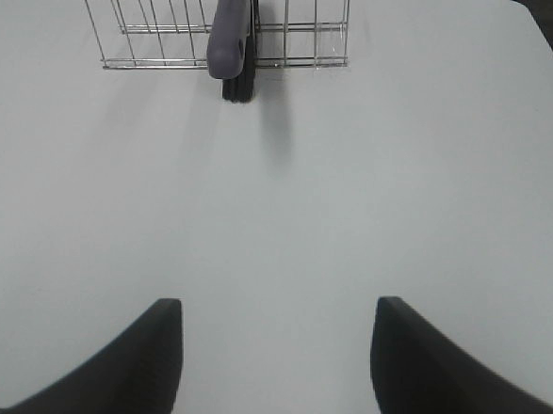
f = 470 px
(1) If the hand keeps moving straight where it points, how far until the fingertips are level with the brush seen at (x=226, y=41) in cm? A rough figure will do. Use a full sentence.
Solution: In the pointing direction, the distance still to close between the jaws and the brush seen at (x=226, y=41) is 27 centimeters.
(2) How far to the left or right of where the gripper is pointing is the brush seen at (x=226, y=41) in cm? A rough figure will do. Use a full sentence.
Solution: The horizontal offset in the image from the tool tip to the brush seen at (x=226, y=41) is 3 centimeters left.
